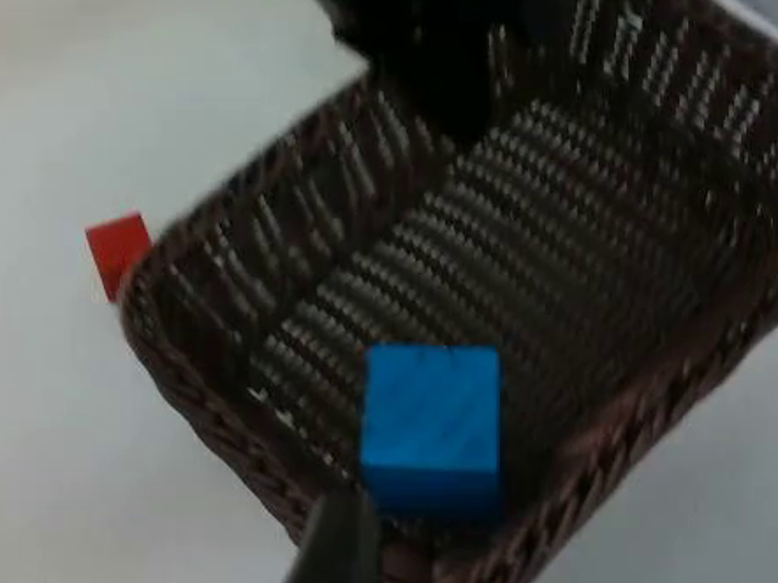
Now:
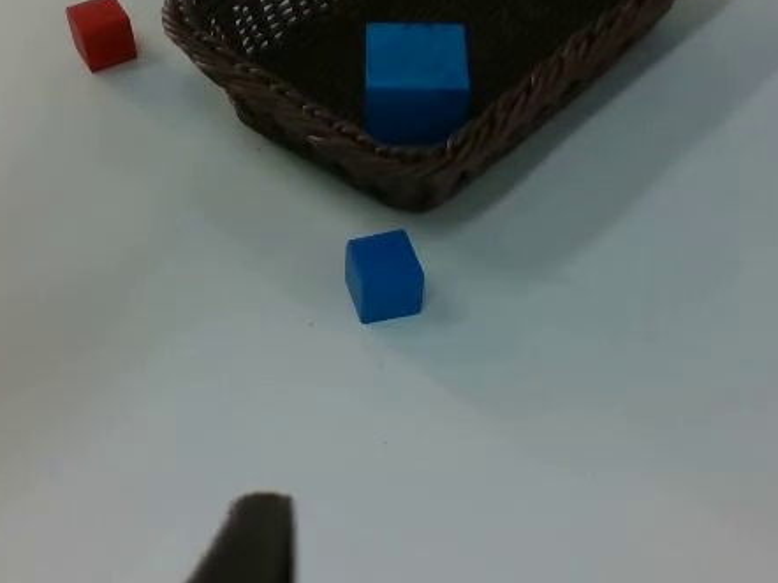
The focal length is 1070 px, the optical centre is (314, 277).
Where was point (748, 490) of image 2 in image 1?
out of view
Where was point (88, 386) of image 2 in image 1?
out of view
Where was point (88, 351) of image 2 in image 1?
out of view
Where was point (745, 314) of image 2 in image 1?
out of view
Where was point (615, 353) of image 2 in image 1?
out of view
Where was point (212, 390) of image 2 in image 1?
out of view
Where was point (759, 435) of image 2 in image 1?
out of view
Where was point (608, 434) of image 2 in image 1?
out of view
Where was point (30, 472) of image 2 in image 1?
out of view
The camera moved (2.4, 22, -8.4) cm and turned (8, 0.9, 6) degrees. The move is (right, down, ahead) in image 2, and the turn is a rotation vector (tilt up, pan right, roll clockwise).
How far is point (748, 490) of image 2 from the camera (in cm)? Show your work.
Same point in image 1: out of view, so can't triangulate
Depth: about 43.5 cm
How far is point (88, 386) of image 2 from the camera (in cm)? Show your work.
Same point in image 1: out of view, so can't triangulate
Depth: about 47.8 cm
